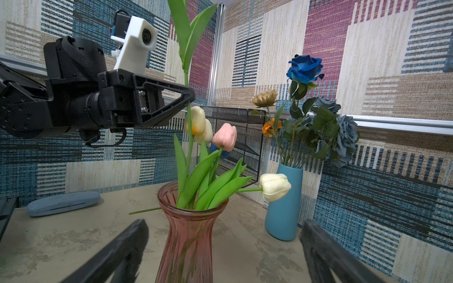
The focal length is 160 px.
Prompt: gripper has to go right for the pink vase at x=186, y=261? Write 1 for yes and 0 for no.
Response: 0

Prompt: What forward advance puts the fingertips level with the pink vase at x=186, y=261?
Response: approx. 5.7 centimeters

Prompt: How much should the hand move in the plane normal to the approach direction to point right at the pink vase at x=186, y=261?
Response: 4.7 centimeters left; 13.9 centimeters down

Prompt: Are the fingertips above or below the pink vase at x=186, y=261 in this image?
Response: above

